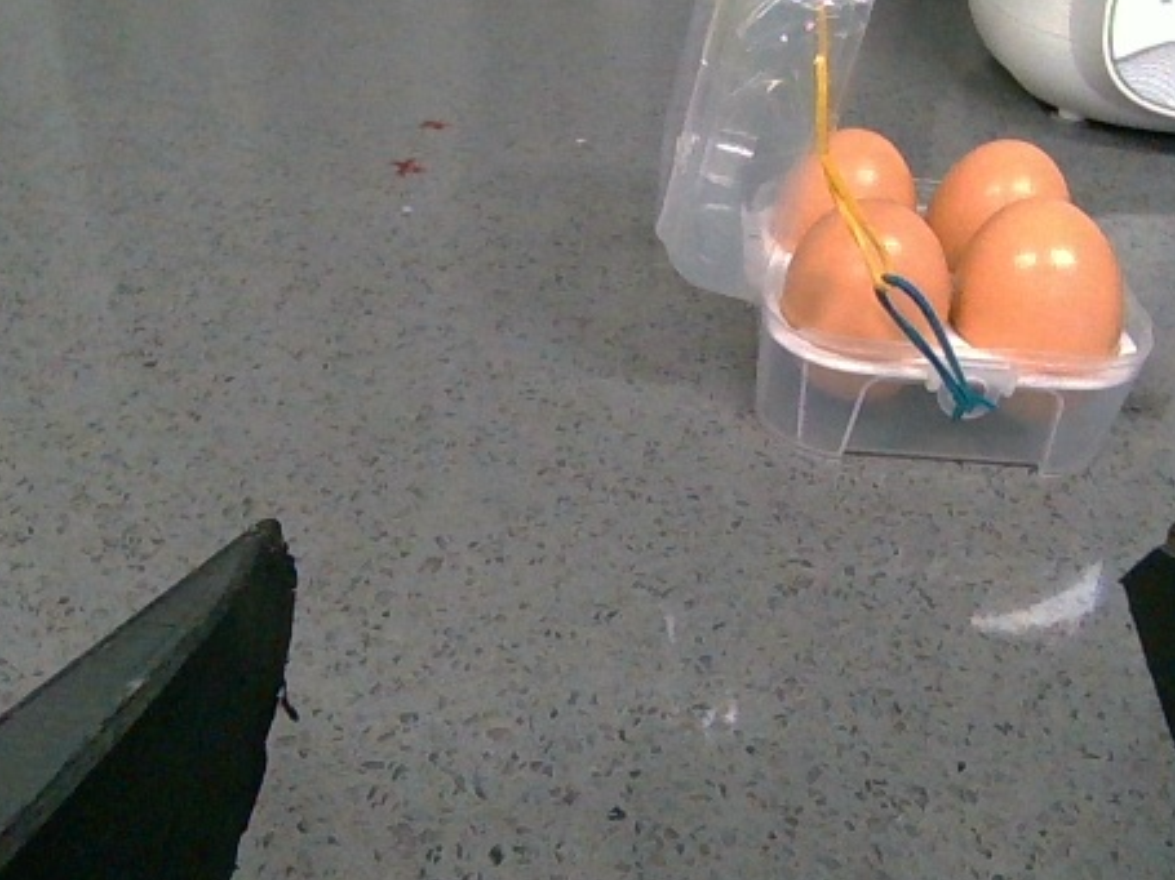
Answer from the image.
**Question:** How long would a straight line from the open-lidded box at <832, 380> to the egg at <1039, 274> be (centimetres)? Round it. Use a full sentence.
**Answer:** Measured in 3D, the distance from the open-lidded box at <832, 380> to the egg at <1039, 274> is 6 cm.

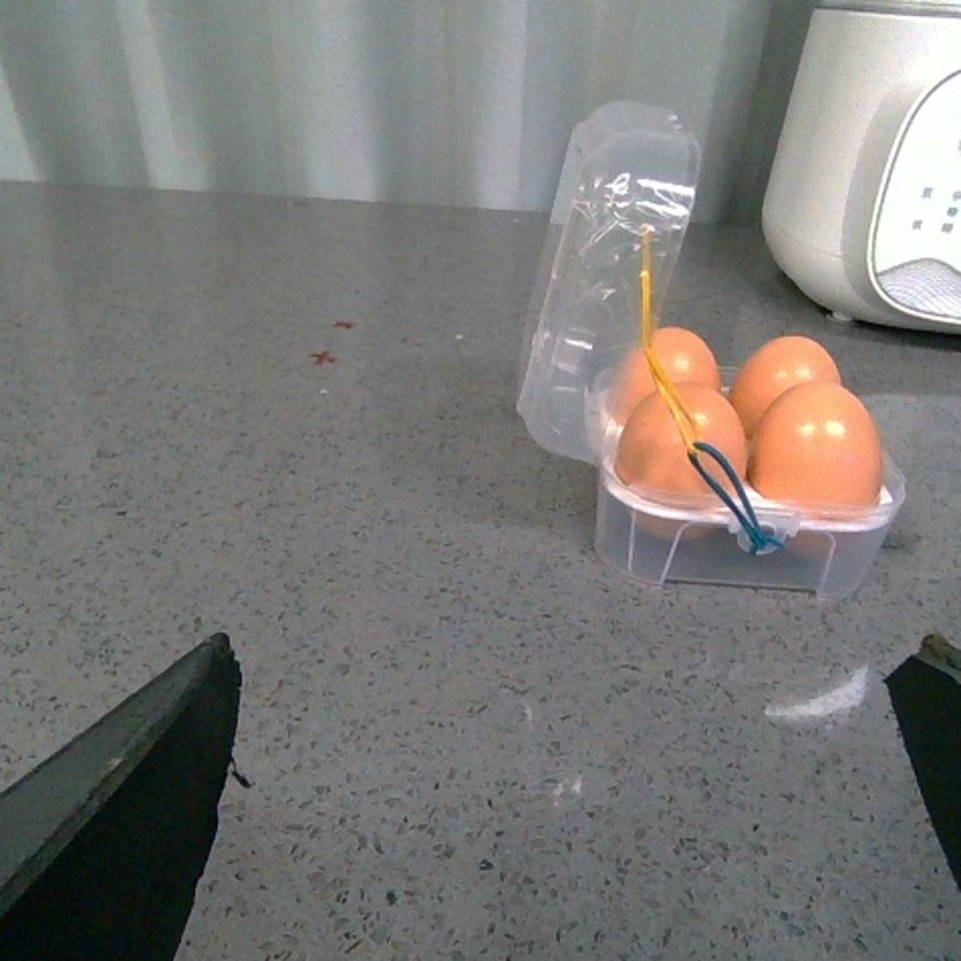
**Question:** How long would a straight line from the egg at <814, 444> to the open-lidded box at <627, 186> be (centimetres)? Round it. Use a full sentence.
**Answer:** Measured in 3D, the distance from the egg at <814, 444> to the open-lidded box at <627, 186> is 10 cm.

